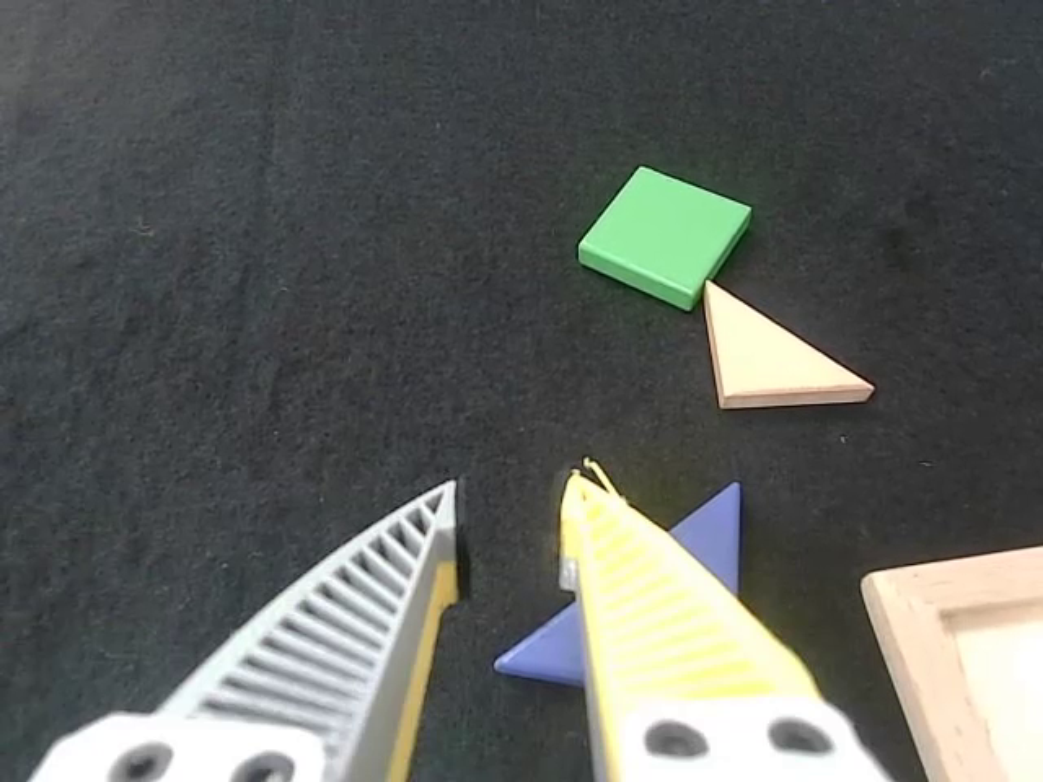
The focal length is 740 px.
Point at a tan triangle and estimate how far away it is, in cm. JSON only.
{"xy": [776, 360], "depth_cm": 18.0}
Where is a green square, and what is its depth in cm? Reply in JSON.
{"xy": [664, 238], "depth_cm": 20.2}
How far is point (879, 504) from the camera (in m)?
0.167
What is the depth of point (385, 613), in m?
0.092
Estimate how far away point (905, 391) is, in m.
0.180
